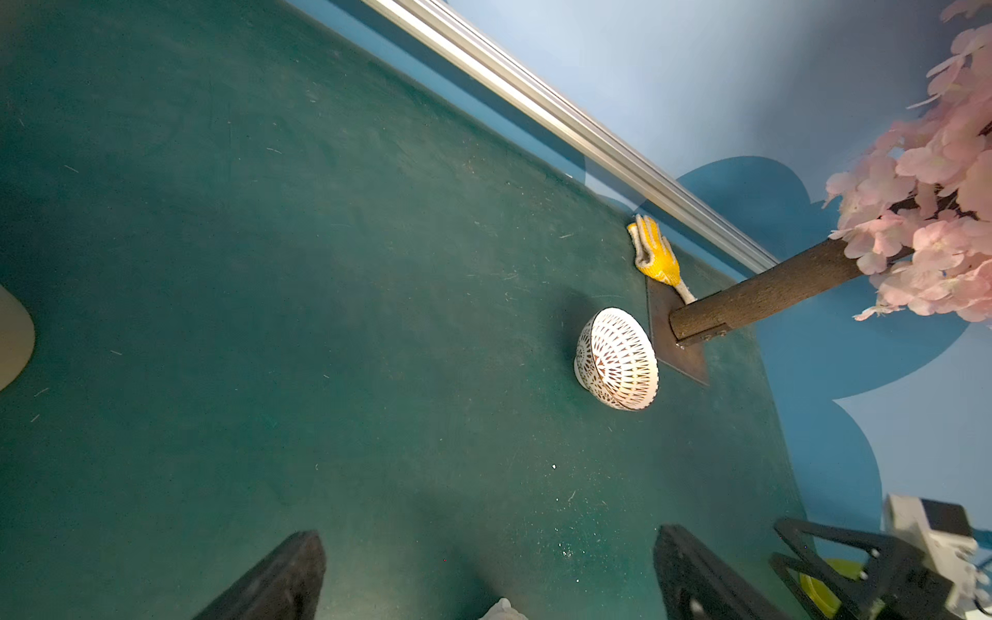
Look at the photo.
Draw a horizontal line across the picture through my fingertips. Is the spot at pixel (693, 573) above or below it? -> In the picture, the spot at pixel (693, 573) is below the fingertips.
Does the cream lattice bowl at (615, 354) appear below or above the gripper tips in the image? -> The cream lattice bowl at (615, 354) appears above the gripper tips in the image.
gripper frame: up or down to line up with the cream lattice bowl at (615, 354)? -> Shift down.
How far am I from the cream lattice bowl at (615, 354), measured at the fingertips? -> 34.1 centimetres in a straight line.
